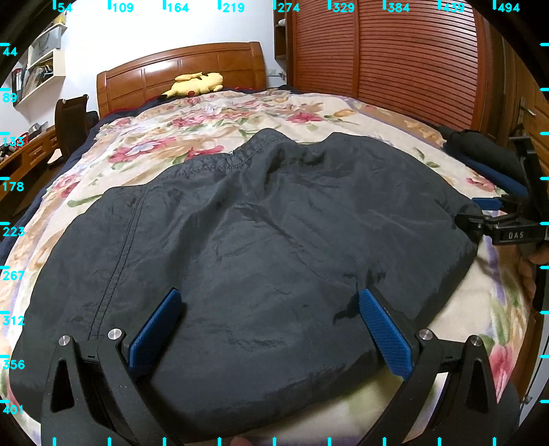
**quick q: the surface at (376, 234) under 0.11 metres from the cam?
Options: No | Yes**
No

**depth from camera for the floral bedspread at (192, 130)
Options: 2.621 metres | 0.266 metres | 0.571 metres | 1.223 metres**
0.571 metres

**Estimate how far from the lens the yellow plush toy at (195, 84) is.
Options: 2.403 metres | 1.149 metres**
1.149 metres

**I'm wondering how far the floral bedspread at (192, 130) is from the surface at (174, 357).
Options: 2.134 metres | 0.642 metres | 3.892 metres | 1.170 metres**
0.642 metres

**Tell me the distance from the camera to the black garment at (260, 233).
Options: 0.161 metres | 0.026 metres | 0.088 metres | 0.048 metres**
0.161 metres

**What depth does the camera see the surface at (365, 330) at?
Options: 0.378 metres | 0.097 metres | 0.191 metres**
0.097 metres

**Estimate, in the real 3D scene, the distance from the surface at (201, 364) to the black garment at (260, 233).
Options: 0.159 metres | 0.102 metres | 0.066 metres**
0.102 metres

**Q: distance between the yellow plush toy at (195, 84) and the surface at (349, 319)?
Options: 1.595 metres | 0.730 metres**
1.595 metres

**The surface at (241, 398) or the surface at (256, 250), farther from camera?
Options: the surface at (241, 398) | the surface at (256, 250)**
the surface at (256, 250)

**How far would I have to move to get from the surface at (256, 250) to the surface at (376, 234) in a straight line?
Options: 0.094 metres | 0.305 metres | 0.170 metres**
0.094 metres

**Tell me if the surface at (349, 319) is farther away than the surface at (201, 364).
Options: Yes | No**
Yes

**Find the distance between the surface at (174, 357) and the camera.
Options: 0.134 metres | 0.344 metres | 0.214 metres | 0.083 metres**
0.083 metres

